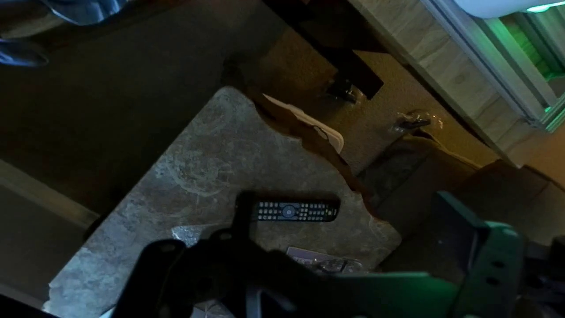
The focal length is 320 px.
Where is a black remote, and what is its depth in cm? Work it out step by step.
Position in the image: (273, 209)
Edges: (296, 197), (296, 221)
Size in the image = 221 − 197 = 24 px
Physical size ≈ 5.1 cm
Depth = focal length × physical size / size in the image = 320 × 5.1 / 24 = 68.0 cm
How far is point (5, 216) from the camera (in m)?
1.082
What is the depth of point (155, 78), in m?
1.086
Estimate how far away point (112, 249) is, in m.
0.647
